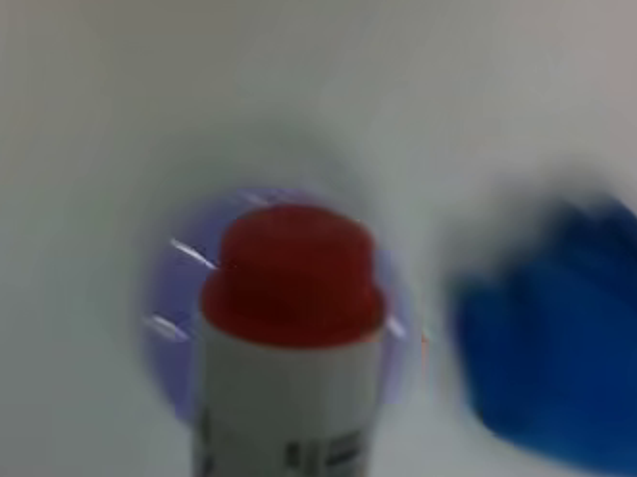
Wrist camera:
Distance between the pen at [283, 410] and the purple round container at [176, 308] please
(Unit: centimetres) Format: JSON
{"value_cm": 28.6}
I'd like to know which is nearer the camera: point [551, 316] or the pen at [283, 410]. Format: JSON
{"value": "pen at [283, 410]"}
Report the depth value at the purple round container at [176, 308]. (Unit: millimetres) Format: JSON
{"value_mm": 371}
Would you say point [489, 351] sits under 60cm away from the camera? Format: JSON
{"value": true}
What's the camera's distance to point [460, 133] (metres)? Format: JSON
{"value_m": 0.388}
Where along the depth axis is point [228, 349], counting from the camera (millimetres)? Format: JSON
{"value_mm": 88}
